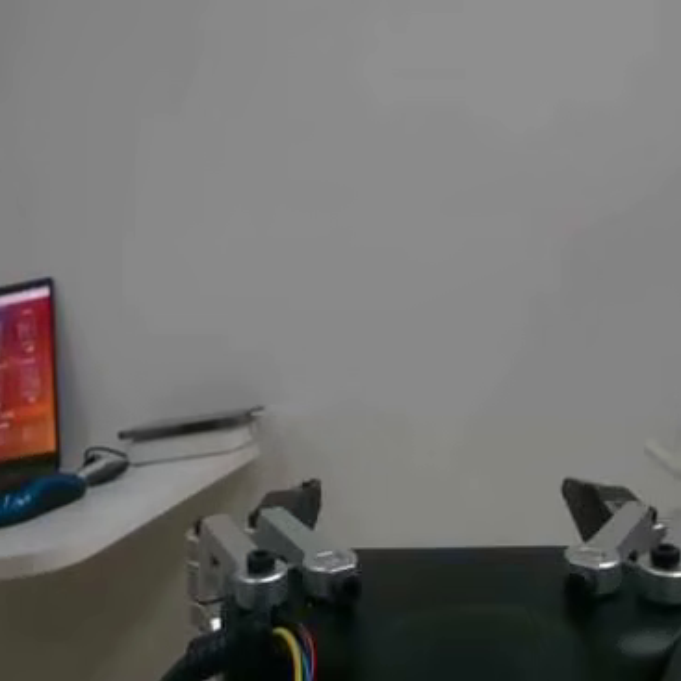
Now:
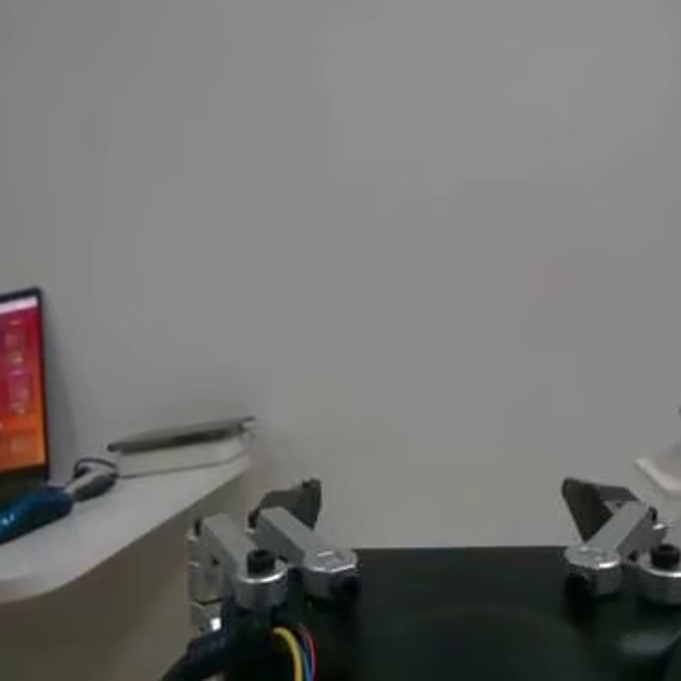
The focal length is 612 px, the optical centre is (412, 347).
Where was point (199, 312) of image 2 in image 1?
[210, 303]
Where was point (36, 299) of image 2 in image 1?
[48, 289]
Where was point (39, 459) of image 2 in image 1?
[50, 447]
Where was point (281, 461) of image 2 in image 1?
[290, 450]
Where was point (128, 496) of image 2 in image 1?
[139, 482]
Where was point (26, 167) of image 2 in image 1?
[40, 159]
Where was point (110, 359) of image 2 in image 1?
[121, 348]
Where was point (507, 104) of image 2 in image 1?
[516, 99]
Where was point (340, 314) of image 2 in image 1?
[349, 305]
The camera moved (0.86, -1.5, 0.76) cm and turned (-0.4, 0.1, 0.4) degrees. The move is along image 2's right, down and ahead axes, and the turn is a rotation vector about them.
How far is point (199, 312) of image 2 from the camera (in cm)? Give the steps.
In image 1: (210, 303)
Lens distortion: small
Corrected for the turn = (210, 303) rotated by (0.4, -0.1, -0.4) degrees = (208, 300)
Shift in y = 300 - 312 = -12 px
Pixels from centre = 300 - 347 = -47 px
Depth = (focal length * move down - pixels from centre * move ahead) / shift = (612 * (-1.5) - (-47) * 0.76) / (-12) = (-918 - (-35.72)) / (-12) = -882.28 / (-12) = 73.5 cm
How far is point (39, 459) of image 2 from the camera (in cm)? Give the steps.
In image 1: (50, 447)
Lens distortion: small
Corrected for the turn = (50, 447) rotated by (0.4, -0.1, -0.4) degrees = (50, 445)
Shift in y = 445 - 459 = -14 px
Pixels from centre = 445 - 347 = 98 px
Depth = (focal length * move down - pixels from centre * move ahead) / shift = (612 * (-1.5) - 98 * 0.76) / (-14) = (-918 - 74.48) / (-14) = -992.48 / (-14) = 70.9 cm
